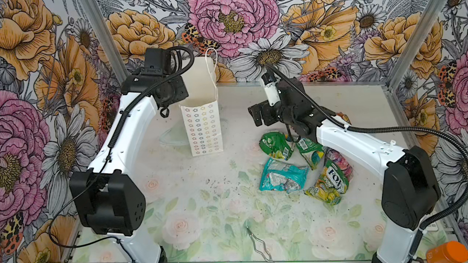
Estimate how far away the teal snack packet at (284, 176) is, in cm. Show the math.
Endpoints: (281, 191), (287, 162)
Actual span ≈ 9.8 cm
Span in the image = sqrt((287 - 281)^2 + (191 - 162)^2) = 30 px
Focal length ≈ 280 px
Distance = focal length * actual span / span in the image = 280 * 9.8 / 30 = 91.5 cm
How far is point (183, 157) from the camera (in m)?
1.001
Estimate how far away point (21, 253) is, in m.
0.689
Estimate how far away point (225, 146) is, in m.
1.028
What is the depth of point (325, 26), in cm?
105.7
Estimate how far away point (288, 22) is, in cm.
104.6
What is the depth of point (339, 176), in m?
0.850
